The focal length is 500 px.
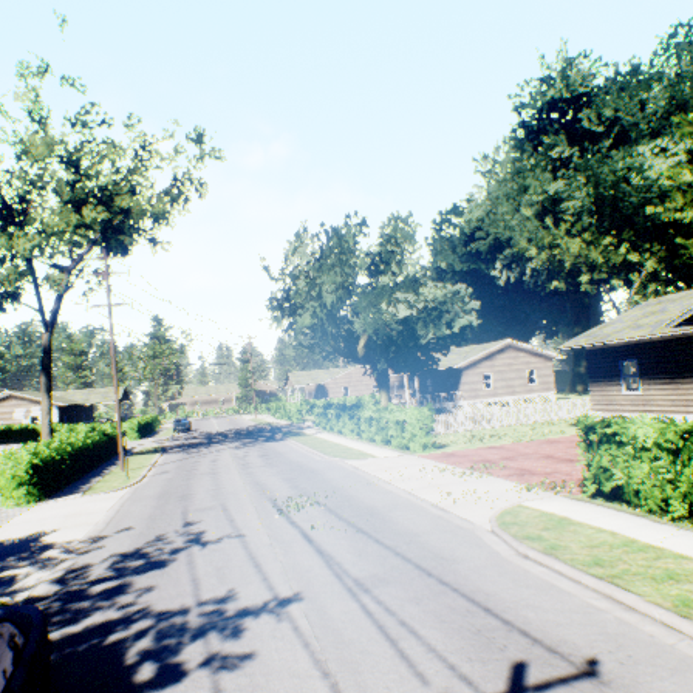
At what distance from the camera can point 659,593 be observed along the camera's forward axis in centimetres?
713

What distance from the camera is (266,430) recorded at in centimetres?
4655

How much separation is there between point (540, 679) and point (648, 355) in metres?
20.4

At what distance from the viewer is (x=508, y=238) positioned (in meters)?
56.9

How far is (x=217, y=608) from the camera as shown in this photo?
7.90 metres

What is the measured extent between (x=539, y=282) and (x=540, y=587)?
52.3 m

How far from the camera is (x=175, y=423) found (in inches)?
2156

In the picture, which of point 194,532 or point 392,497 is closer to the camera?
point 194,532

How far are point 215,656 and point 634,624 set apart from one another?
563 centimetres

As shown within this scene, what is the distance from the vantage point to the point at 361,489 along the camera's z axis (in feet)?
53.6

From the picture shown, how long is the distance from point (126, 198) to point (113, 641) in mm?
26493

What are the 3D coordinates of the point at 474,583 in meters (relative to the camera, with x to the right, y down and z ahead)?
(2.13, 4.01, 8.17)

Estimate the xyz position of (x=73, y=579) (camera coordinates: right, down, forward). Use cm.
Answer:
(-569, 486, 978)

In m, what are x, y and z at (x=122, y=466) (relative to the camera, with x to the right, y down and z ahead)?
(-11.87, 6.40, 25.37)

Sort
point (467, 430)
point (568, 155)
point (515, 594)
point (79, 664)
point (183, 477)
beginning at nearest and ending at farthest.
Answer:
point (79, 664) → point (515, 594) → point (183, 477) → point (467, 430) → point (568, 155)

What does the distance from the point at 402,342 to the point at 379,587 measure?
21653mm

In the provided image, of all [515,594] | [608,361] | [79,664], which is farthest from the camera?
[608,361]

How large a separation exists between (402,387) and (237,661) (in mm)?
57577

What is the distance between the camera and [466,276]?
7101 cm

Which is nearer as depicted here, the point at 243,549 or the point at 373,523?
the point at 243,549

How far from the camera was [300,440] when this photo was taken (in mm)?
33954

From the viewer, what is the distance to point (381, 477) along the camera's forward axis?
59.4 feet

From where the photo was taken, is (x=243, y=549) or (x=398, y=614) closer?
(x=398, y=614)
